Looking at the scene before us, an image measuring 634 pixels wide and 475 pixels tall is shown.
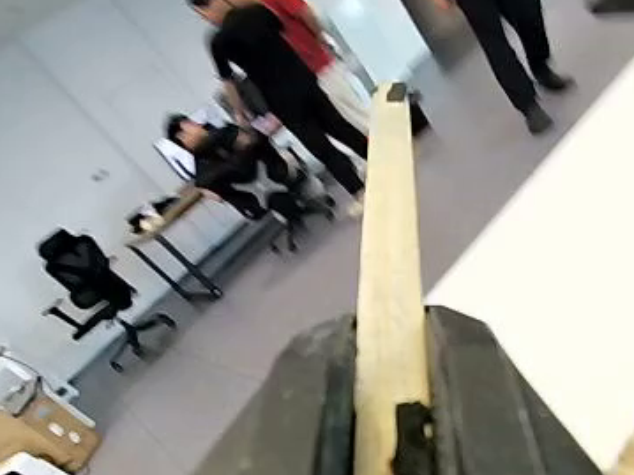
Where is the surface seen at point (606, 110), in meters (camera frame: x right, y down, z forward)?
(0.324, -0.141, 0.598)

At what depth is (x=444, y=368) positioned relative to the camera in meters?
0.070

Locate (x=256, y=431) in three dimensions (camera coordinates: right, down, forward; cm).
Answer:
(-0.7, 2.4, 6.4)

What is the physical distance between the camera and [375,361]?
79 millimetres

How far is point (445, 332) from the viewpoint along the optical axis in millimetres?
77

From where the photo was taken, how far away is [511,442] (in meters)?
0.057

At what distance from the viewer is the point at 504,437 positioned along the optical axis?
58 millimetres

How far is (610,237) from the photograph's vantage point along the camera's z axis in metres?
0.409

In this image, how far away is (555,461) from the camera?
5.6 centimetres

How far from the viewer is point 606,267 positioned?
1.256 ft

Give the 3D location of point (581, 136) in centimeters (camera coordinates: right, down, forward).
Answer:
(29.1, -11.0, 58.4)

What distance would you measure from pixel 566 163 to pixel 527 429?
55.9 centimetres

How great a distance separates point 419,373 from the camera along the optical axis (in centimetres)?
7.6
